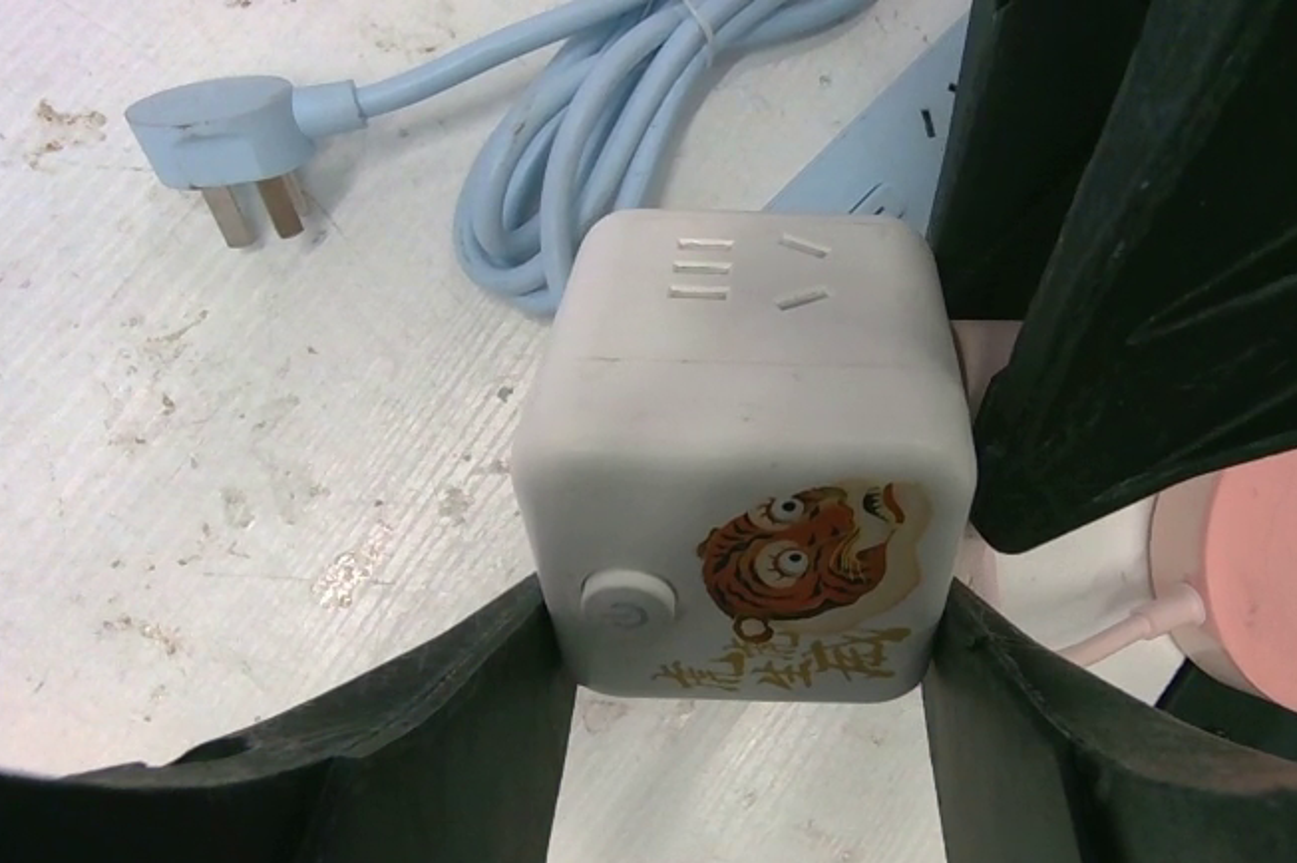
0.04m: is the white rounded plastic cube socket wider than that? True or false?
true
